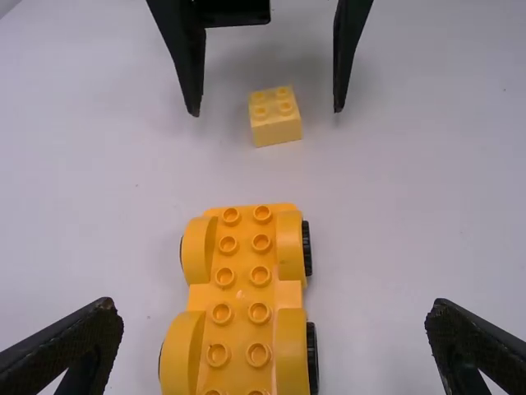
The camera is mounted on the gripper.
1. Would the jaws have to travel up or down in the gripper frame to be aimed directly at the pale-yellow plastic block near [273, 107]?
up
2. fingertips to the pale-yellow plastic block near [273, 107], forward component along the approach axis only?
0.143 m
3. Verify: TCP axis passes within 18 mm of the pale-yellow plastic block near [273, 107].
no
